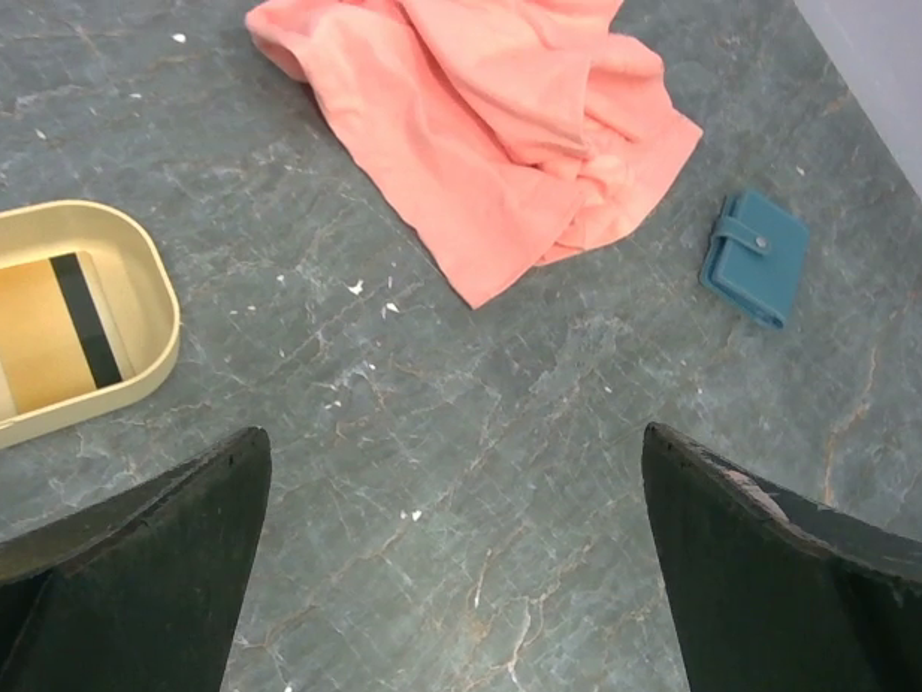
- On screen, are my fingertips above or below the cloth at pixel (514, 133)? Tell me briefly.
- The fingertips appear below the cloth at pixel (514, 133) in the image.
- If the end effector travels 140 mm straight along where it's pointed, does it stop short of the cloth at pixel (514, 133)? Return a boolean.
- True
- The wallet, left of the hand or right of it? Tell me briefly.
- Should be right.
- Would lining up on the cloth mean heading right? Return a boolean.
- True
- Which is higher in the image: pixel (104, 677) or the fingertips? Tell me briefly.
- The fingertips are higher in the image.
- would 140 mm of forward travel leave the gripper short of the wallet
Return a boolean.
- True
